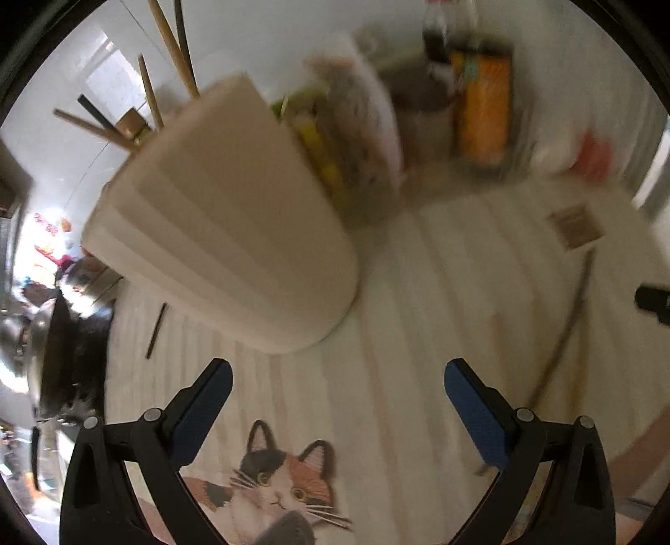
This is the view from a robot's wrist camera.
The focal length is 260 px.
### 100 millimeters — is the surface at (205, 276) closer than that to the camera?
A: Yes B: No
B

### If I drew a straight line from the surface at (150, 258) to the surface at (373, 446), how long would it be?
A: 129 millimeters B: 297 millimeters C: 196 millimeters
C

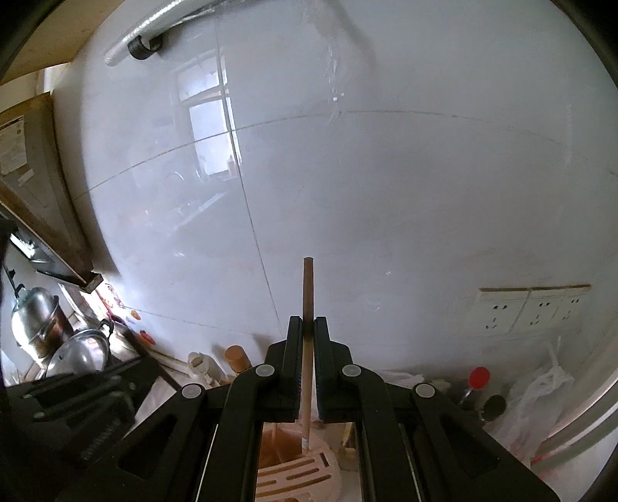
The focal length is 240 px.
### 30 millimeters — is the surface at (285, 382) closer than that to the camera?
A: No B: Yes
A

### If I drew a straight line from the surface at (371, 316) to the surface at (342, 326), how long would it be?
A: 81 millimeters B: 40 millimeters
B

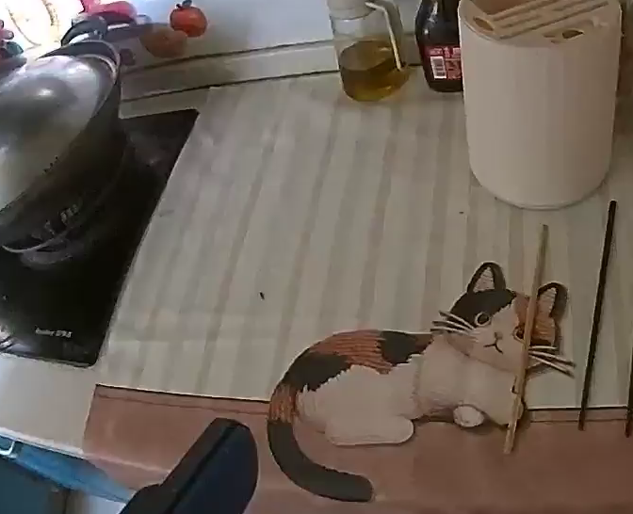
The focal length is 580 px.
### 1000 millimeters — is the surface at (402, 93) closer than that to the camera?
A: Yes B: No
A

### If I drew a straight line from the surface at (379, 134) to the surface at (240, 211), how long would it be?
A: 179 millimeters B: 377 millimeters C: 260 millimeters
A

